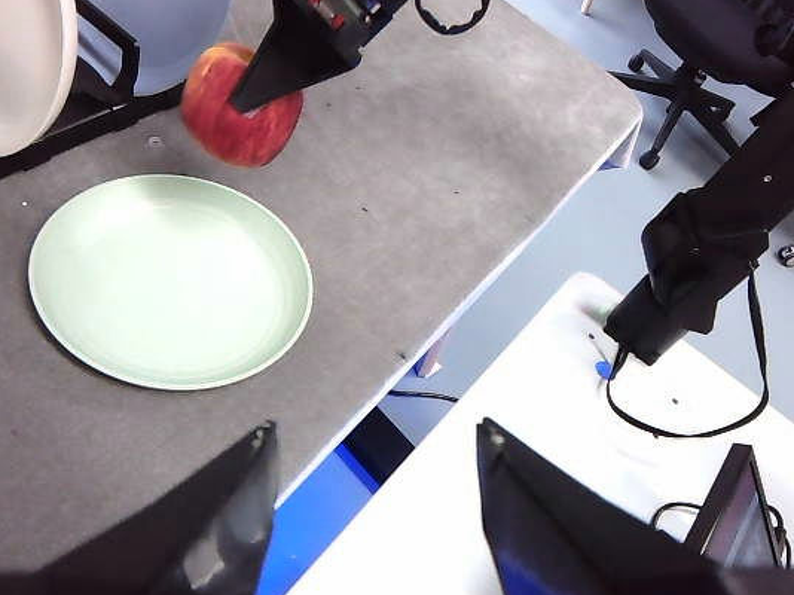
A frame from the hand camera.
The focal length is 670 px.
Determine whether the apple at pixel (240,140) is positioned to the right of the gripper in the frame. no
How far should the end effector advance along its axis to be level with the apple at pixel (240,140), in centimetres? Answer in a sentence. Only counting the approach direction, the apple at pixel (240,140) is forward of the fingertip plane by 36.0 centimetres.
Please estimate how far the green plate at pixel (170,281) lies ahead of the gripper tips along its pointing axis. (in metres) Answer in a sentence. The along-axis distance from the fingertips to the green plate at pixel (170,281) works out to 0.373 metres.
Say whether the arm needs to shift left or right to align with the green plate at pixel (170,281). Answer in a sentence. Relative to the gripper, the green plate at pixel (170,281) is on the left.
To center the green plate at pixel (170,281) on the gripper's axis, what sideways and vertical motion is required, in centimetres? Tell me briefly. Go 15.8 centimetres left and 9.1 centimetres down.
